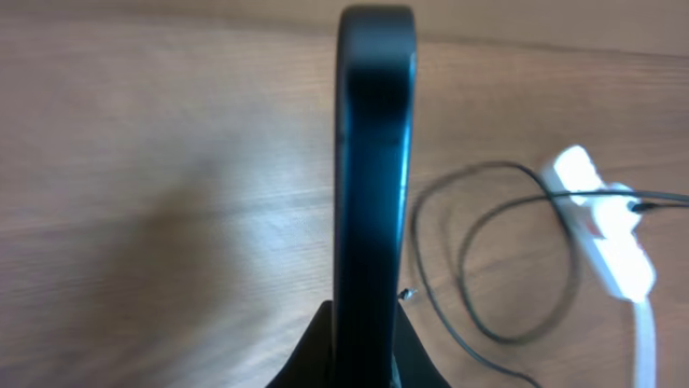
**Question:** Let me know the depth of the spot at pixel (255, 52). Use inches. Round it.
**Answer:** 13

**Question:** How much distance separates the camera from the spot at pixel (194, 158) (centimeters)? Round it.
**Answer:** 29

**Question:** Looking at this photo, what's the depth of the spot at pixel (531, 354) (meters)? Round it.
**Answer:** 0.40

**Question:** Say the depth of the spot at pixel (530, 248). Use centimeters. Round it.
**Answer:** 41

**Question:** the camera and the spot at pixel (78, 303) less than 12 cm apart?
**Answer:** Nope

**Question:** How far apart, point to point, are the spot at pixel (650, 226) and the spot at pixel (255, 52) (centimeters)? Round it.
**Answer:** 58

